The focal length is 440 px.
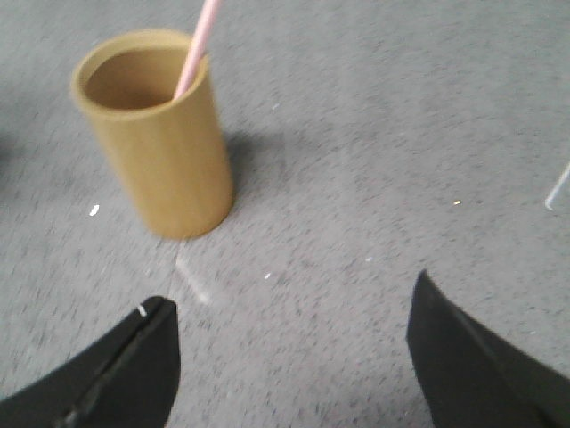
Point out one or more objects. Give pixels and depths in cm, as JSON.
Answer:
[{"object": "bamboo cylinder", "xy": [164, 152], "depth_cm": 26.9}, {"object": "chopstick", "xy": [198, 50], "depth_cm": 26.3}]

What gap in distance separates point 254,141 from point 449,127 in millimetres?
178

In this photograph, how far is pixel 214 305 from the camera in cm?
31.7

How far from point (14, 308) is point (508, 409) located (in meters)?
0.351

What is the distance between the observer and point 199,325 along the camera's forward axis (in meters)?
0.309

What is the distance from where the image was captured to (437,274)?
0.318 meters

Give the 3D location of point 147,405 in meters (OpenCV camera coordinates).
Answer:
(-0.029, 0.043, 0.094)

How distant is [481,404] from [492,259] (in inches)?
10.71

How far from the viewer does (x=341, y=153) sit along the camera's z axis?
0.391m

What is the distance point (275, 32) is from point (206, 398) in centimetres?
38.9

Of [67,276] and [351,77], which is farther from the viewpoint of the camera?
[351,77]

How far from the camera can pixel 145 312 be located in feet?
0.330

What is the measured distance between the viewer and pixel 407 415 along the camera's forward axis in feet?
0.878

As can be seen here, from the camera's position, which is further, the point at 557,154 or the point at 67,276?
the point at 557,154

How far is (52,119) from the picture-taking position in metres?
0.443

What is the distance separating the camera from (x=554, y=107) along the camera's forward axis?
0.404m

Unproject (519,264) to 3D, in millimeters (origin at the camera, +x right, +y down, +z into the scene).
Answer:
(171, 44, 318)
